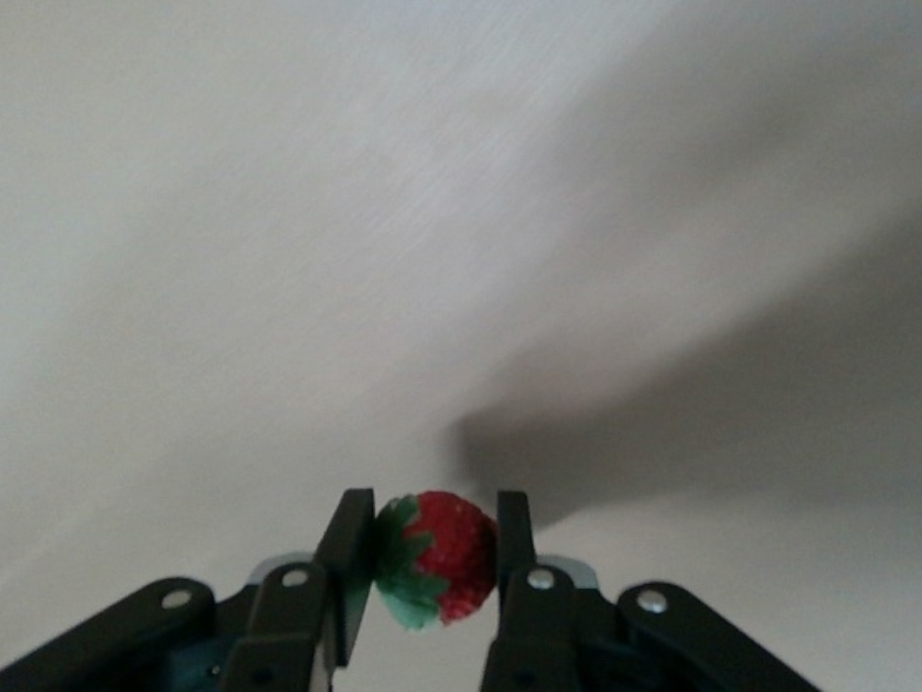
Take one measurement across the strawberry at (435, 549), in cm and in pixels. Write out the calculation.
Real size ≈ 2.7 cm
Opposite edges: (435, 491), (435, 621)
Size in pixels = 621 − 491 = 130 px
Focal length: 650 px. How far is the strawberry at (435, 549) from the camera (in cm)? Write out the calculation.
Depth = focal length × real size / size in pixels = 650 × 2.7 / 130 = 13.5 cm
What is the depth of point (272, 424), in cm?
19.3
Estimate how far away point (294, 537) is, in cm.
20.3
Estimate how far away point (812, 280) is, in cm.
14.1
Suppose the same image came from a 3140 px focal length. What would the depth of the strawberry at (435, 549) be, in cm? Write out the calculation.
Depth = focal length × real size / size in pixels = 3140 × 2.7 / 130 = 65.2 cm
